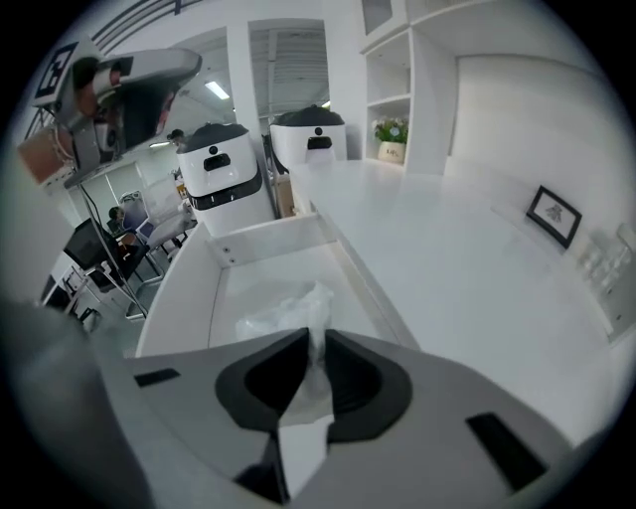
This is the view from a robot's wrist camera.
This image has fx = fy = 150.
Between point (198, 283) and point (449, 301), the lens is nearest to point (449, 301).
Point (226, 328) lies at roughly twenty-one centimetres from the camera.
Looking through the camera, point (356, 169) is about forty-six centimetres away.
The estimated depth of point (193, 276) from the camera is twenty centimetres.
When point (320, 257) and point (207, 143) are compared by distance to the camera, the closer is point (320, 257).
